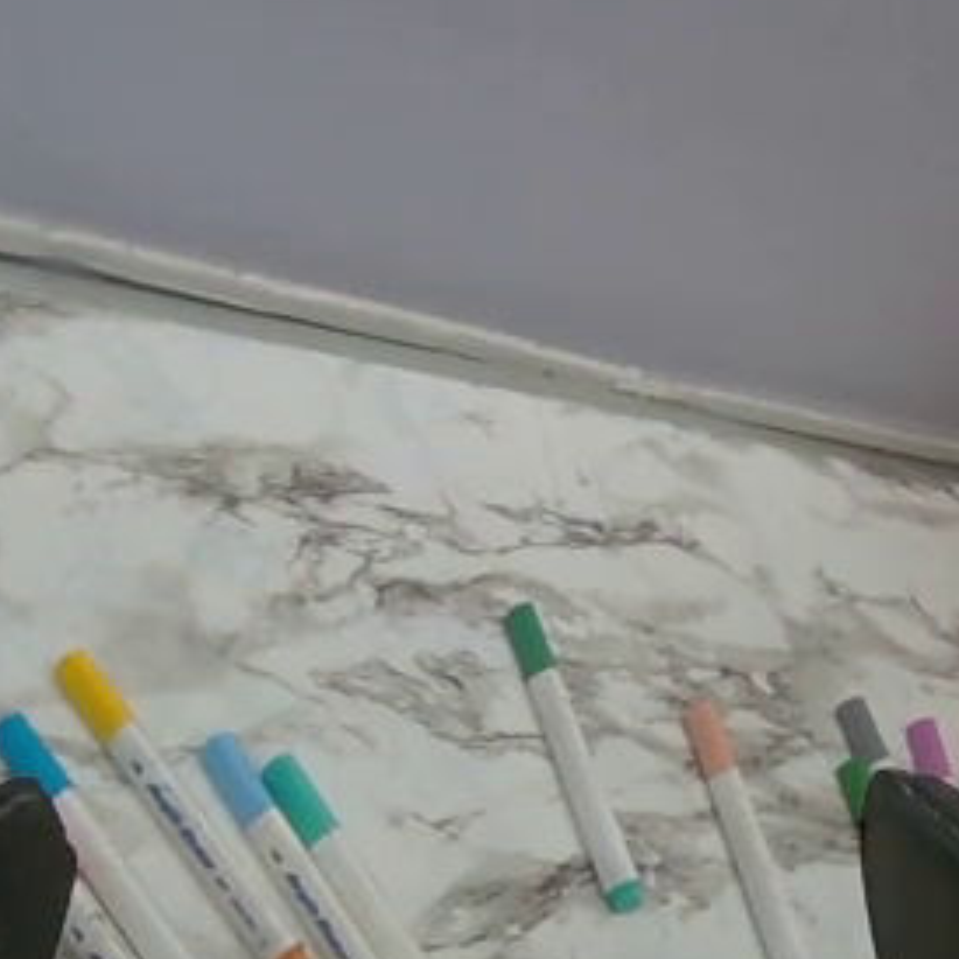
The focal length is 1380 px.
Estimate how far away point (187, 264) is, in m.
0.567
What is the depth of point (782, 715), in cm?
55.8
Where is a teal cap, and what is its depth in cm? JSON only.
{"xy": [285, 775], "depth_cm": 43.5}
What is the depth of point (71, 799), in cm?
40.0
